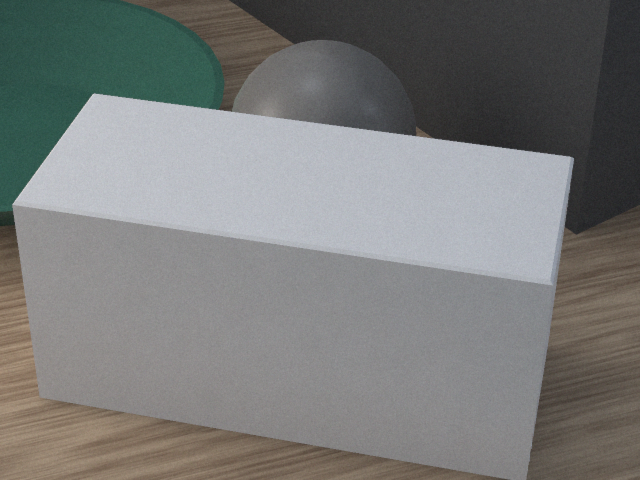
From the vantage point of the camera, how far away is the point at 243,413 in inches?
14.02

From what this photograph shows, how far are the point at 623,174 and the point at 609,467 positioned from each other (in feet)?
0.37

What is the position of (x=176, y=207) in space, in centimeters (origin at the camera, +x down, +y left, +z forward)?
(-0.8, 3.4, 33.2)

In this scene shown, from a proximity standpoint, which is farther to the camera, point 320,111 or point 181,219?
point 320,111

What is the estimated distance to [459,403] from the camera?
337mm

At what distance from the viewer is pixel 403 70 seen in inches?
18.85

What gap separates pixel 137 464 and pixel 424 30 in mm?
184

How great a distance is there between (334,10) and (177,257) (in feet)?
0.64

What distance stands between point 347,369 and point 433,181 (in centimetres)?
5.0

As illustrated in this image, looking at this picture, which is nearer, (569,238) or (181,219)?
(181,219)

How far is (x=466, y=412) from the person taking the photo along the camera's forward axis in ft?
1.11

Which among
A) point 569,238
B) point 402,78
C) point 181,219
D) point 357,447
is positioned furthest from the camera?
point 402,78

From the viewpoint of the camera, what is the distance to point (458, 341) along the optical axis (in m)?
0.33

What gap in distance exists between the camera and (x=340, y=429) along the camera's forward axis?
35.2 cm

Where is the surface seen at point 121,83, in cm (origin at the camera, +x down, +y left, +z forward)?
(-5.4, 6.9, 49.0)

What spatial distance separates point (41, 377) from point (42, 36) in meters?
0.18

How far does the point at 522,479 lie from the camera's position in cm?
34.7

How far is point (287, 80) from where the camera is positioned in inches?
15.84

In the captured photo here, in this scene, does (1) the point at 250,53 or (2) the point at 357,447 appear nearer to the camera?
(2) the point at 357,447

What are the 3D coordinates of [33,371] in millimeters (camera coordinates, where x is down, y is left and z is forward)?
(35, 77, 380)

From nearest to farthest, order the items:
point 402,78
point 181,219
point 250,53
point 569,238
point 181,219
point 569,238
point 402,78
point 250,53

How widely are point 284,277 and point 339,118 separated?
0.08 meters

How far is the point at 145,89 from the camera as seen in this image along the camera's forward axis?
1.586ft
